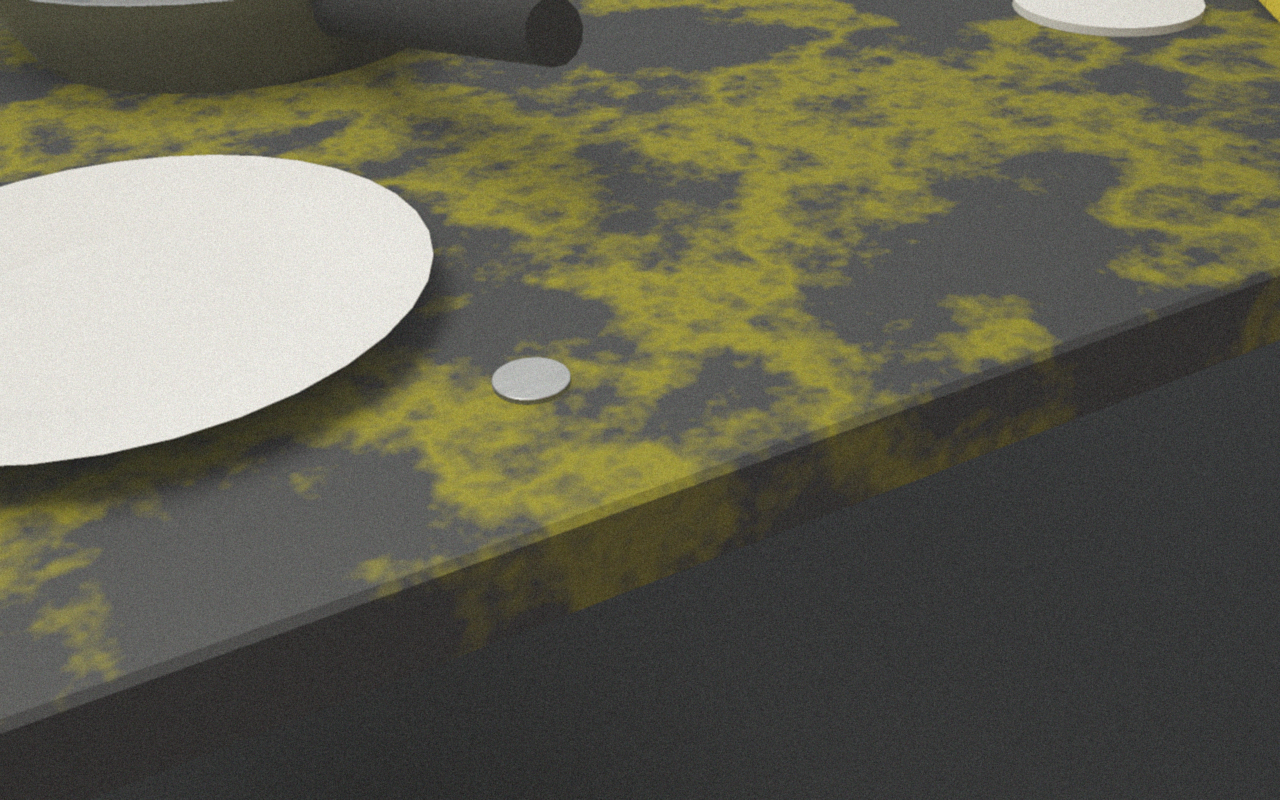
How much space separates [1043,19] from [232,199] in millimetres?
380

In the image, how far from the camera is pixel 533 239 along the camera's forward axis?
45.2 cm

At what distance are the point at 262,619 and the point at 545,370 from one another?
0.372 feet

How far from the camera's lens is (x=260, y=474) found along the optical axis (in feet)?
1.124

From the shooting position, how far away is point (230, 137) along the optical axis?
536 mm

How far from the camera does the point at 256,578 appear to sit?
308mm

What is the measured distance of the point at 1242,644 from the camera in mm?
1540

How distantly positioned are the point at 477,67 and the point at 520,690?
1.030 m

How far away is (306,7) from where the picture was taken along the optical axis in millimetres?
555

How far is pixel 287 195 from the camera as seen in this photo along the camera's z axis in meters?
0.459

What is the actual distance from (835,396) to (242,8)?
0.318m

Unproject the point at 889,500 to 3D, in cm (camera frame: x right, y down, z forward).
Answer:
(33.0, 13.3, 178.3)

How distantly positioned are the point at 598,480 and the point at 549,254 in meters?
0.127

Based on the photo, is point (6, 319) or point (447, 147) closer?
point (6, 319)

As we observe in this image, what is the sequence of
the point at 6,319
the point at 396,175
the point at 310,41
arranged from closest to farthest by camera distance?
the point at 6,319 < the point at 396,175 < the point at 310,41

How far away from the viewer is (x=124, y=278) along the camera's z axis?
0.427m

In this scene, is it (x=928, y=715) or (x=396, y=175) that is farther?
(x=928, y=715)

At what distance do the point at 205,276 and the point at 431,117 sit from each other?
15.3cm

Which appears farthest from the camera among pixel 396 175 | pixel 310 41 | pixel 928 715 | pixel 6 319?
pixel 928 715

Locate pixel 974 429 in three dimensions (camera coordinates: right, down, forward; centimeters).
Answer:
(9.5, 0.8, 38.2)

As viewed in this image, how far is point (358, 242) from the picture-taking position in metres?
0.428

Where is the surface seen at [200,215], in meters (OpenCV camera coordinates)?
(-0.149, -0.063, 0.458)
